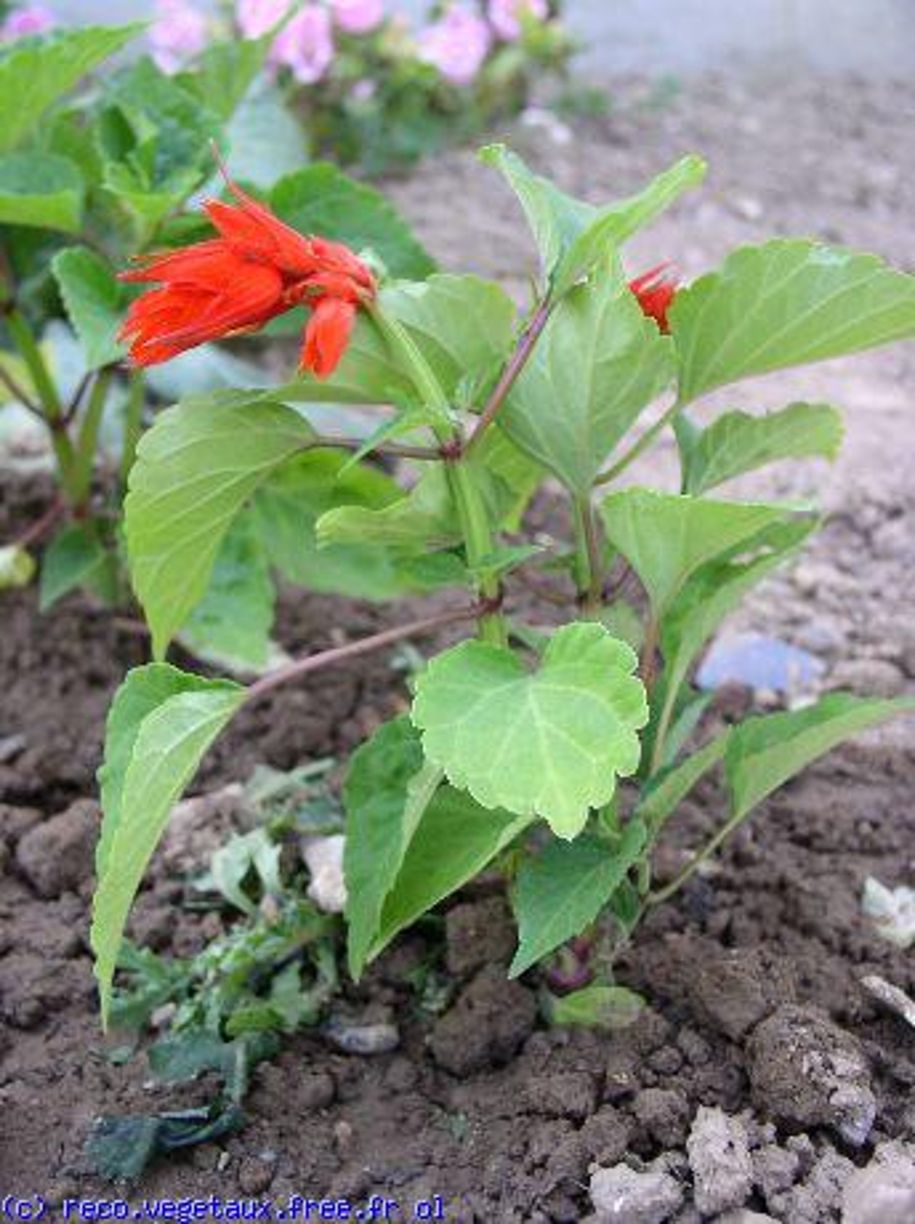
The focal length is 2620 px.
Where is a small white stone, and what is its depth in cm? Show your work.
Position in the image: (325, 871)
Edges: (320, 839), (331, 911)
Apparent span = sqrt((331 - 320)^2 + (911 - 839)^2) = 73 px
Physical span ≈ 1.7 cm
Depth = focal length * physical span / apparent span = 2620 * 1.7 / 73 = 61.0 cm
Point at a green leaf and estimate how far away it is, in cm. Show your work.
Position in the image: (147, 786)
Edges: (102, 1015), (179, 671)
Apparent span = sqrt((179 - 102)^2 + (1015 - 671)^2) = 353 px
Physical span ≈ 6.6 cm
Depth = focal length * physical span / apparent span = 2620 * 6.6 / 353 = 49.0 cm
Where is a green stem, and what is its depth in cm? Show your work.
Position in the image: (453, 474)
Edges: (379, 309), (506, 642)
Apparent span = sqrt((506 - 379)^2 + (642 - 309)^2) = 356 px
Physical span ≈ 7.0 cm
Depth = focal length * physical span / apparent span = 2620 * 7.0 / 356 = 51.5 cm
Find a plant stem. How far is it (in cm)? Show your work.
Position in the image: (360, 647)
Edges: (248, 690), (480, 608)
Apparent span = sqrt((480 - 248)^2 + (690 - 608)^2) = 246 px
Physical span ≈ 4.9 cm
Depth = focal length * physical span / apparent span = 2620 * 4.9 / 246 = 52.2 cm
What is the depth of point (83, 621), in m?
0.728
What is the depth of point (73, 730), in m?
0.685
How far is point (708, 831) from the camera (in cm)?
61.6
